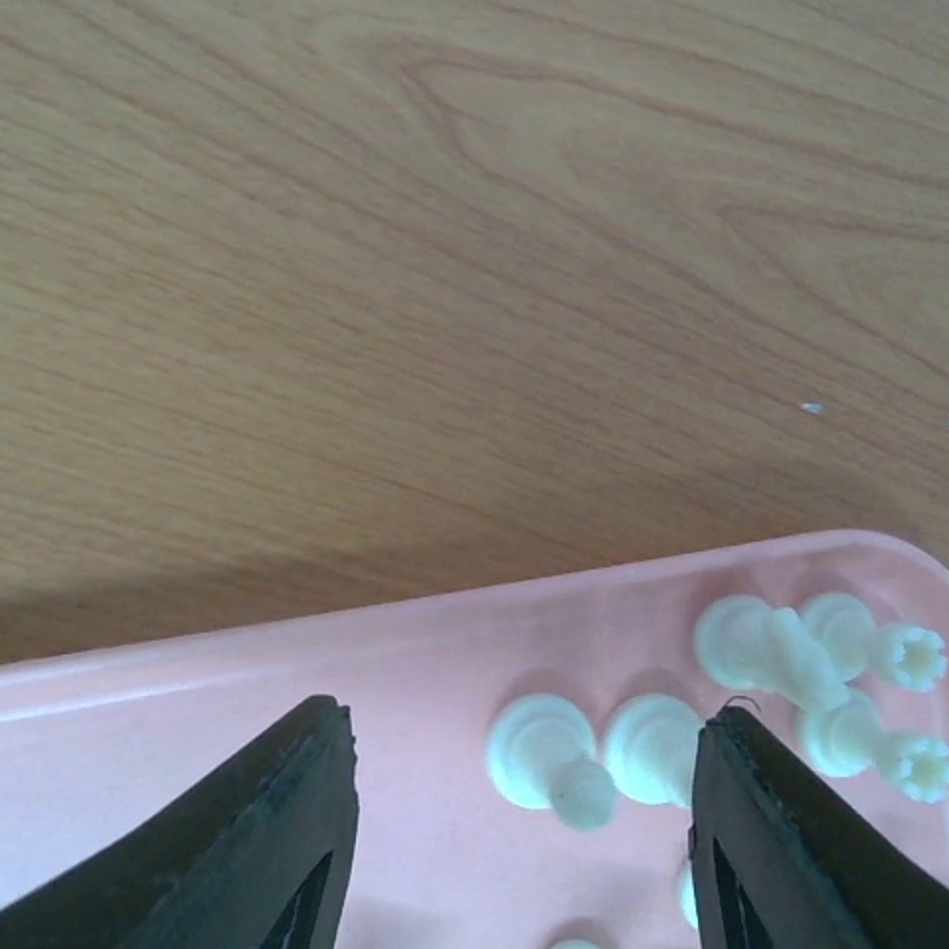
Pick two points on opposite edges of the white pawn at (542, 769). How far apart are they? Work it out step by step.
True span ≈ 1.9 cm
Edges: (496, 787), (596, 749)
Apparent span = √((596 − 496)² + (787 − 749)²) = 107 px
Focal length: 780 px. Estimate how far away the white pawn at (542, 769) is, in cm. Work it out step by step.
Depth = focal length × true span / apparent span = 780 × 1.9 / 107 = 13.9 cm
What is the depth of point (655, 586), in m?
0.147
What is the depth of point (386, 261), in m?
0.141
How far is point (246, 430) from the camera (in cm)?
13.4
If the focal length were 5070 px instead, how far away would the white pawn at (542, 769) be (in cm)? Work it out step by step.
Depth = focal length × true span / apparent span = 5070 × 1.9 / 107 = 90.0 cm
